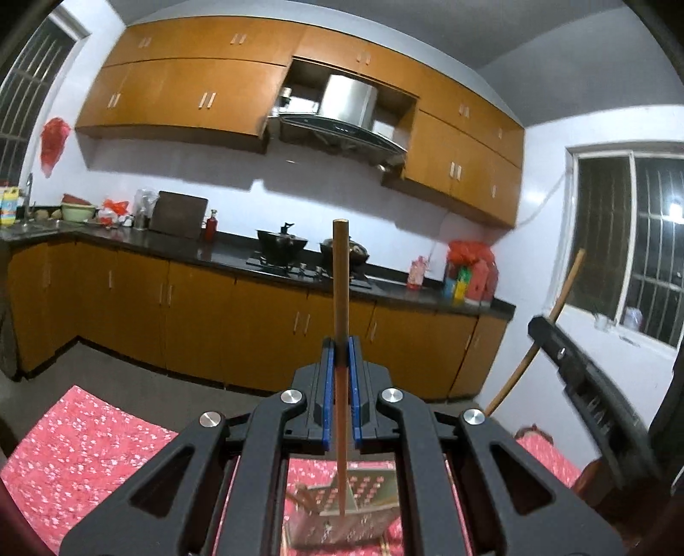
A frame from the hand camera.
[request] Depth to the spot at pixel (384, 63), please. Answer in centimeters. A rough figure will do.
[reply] 135cm
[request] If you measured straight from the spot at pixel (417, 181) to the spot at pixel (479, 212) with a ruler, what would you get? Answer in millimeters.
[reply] 625mm
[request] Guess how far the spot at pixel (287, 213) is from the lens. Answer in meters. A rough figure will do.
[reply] 1.79m
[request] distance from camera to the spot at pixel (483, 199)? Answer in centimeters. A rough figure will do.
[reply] 171cm
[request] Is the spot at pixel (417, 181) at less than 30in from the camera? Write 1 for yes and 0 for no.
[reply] 0
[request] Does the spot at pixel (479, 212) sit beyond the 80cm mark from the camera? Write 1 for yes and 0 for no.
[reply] 1
